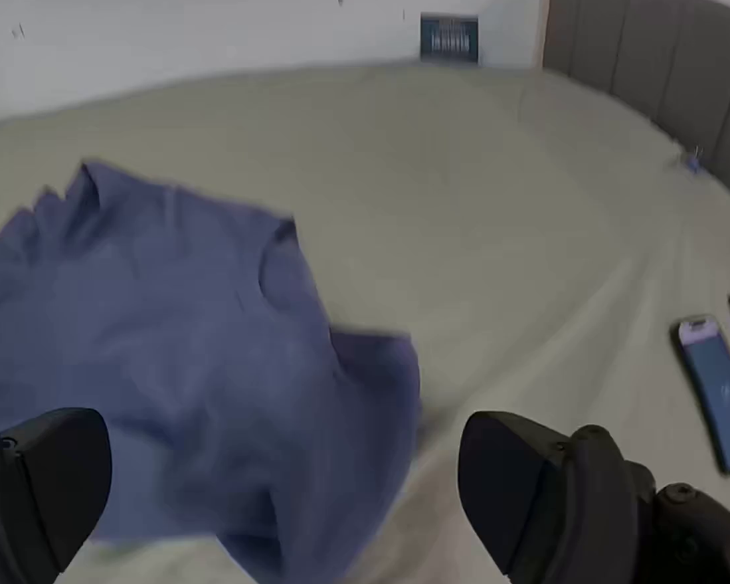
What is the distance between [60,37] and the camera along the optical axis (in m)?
0.644

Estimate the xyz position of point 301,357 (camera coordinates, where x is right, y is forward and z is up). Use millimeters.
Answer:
(-38, 232, -42)

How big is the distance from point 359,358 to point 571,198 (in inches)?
13.26

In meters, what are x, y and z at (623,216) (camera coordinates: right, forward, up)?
(0.313, 0.384, 0.075)

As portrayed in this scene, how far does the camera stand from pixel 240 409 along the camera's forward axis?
0.676 feet

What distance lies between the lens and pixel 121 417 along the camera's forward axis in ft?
0.635

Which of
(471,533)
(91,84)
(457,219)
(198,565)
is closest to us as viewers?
(198,565)

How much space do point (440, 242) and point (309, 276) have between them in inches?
5.37

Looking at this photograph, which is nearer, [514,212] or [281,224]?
[281,224]

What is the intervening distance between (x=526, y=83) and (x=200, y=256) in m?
0.784

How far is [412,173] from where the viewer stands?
17.21 inches

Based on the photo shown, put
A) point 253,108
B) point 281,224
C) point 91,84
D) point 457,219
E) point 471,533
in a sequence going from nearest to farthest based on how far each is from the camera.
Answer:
point 471,533 < point 281,224 < point 457,219 < point 253,108 < point 91,84

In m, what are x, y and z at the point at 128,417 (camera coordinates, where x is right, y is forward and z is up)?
(-0.140, 0.195, -0.083)

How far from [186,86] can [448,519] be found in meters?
0.945

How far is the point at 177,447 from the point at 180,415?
20 millimetres

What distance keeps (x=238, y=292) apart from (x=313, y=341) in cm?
7.0

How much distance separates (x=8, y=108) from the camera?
731 millimetres

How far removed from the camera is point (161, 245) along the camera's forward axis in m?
0.287

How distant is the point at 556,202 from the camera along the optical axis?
1.320 feet

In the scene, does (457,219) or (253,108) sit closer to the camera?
(457,219)

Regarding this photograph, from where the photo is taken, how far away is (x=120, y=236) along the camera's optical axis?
0.290 meters

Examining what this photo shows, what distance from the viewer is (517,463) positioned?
3.13 inches

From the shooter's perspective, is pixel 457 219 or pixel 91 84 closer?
pixel 457 219
